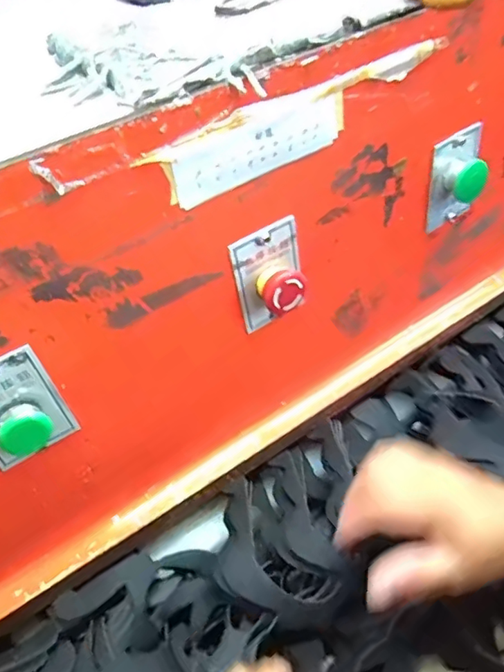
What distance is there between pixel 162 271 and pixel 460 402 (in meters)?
0.324

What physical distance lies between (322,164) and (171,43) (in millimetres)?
136

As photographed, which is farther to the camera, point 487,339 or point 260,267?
point 487,339

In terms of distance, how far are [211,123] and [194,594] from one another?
1.295 ft

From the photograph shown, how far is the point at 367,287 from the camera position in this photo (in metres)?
0.523

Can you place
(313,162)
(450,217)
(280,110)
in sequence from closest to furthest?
(280,110) → (313,162) → (450,217)

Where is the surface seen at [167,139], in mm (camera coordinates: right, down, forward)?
(-52, -120, 327)

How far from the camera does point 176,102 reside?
1.043 feet

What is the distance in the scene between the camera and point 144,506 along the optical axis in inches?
19.23

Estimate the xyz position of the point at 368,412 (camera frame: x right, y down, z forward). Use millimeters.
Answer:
(129, 85, 587)

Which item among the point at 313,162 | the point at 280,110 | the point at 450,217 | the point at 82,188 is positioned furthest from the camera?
the point at 450,217

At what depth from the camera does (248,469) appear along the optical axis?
528mm

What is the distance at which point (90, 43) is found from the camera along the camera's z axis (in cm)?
39.3

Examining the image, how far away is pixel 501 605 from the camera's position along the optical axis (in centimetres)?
40.4

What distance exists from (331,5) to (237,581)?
441 millimetres

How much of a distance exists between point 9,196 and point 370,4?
0.272 metres

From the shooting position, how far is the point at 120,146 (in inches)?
12.35

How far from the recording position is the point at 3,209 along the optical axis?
0.295 m

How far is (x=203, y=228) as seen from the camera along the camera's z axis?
381 mm

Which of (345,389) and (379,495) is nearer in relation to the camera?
(379,495)

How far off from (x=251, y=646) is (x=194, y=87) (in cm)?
40.9

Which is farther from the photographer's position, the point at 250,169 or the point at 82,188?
the point at 250,169

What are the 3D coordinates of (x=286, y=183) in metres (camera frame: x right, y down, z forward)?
(0.026, -0.114, 0.401)
